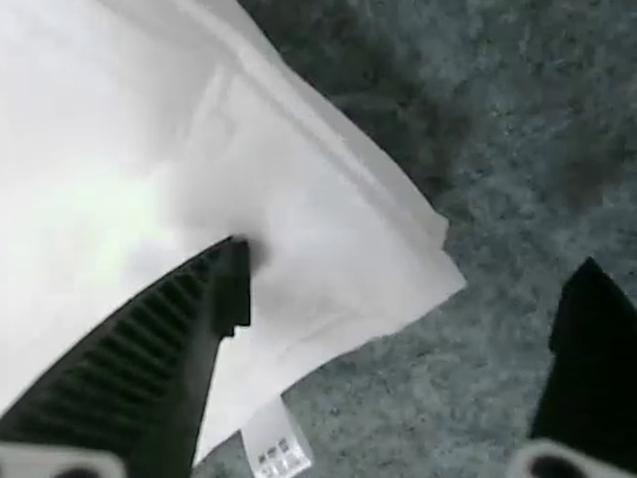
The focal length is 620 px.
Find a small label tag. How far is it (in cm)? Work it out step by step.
Position in the image: (273, 452)
Edge pixels: (248, 459), (300, 428)
Span in pixels = sqrt((300 - 248)^2 + (459 - 428)^2) = 61 px
Actual span ≈ 1.4 cm
Depth = focal length * actual span / span in pixels = 620 * 1.4 / 61 = 14.2 cm
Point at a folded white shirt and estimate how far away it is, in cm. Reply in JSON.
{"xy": [18, 130], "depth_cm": 12.9}
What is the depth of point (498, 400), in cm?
14.8
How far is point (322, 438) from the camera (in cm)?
15.8
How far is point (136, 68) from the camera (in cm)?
12.1
